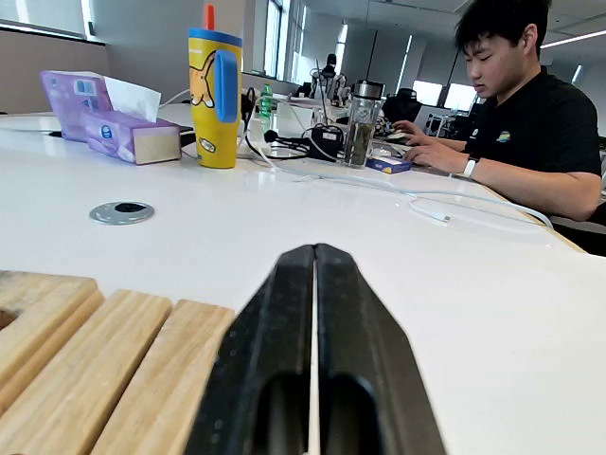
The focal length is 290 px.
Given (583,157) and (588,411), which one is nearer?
(588,411)

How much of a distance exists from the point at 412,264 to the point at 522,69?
32.45 inches

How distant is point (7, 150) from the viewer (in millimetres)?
438

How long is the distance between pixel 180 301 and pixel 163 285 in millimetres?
52

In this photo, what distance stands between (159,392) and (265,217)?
25.0 centimetres

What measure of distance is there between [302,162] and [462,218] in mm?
359

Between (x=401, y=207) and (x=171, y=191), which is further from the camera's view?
(x=401, y=207)

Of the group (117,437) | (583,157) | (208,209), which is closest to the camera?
(117,437)

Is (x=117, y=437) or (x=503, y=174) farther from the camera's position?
(x=503, y=174)

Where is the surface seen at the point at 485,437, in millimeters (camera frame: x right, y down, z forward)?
(91, 100, 147)

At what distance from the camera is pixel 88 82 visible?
0.495 m

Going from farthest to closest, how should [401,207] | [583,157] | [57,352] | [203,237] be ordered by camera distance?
[583,157] → [401,207] → [203,237] → [57,352]

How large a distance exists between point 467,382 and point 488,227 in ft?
1.109

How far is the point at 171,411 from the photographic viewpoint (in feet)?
0.380

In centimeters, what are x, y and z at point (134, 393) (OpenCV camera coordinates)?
(-7.2, 6.3, 11.9)

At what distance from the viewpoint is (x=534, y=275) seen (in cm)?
32.1

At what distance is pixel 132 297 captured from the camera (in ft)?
0.548

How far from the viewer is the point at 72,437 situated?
98mm

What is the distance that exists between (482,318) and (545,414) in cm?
8.1

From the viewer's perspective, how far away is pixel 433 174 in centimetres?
76.2

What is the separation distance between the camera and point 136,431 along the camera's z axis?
0.107 meters

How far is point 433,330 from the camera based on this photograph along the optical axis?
0.214m

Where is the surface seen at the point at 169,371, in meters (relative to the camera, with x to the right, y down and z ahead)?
(-0.063, 0.059, 0.131)
